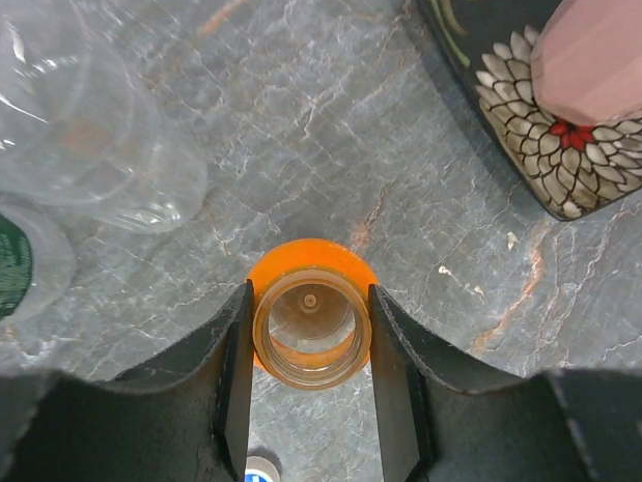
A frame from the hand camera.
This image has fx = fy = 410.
### What is the distance between the surface at [583, 186] and the surface at [340, 22], measured point to point?
[1] 284 mm
[2] 120 mm
[3] 436 mm
[4] 184 mm
[4] 184 mm

### Quick one: depth of the surface at [307, 97]?
[1] 261 mm
[2] 136 mm
[1] 261 mm

### Using depth, how far is the surface at [563, 296] from the surface at [260, 82]?
[1] 236 mm
[2] 409 mm
[1] 236 mm

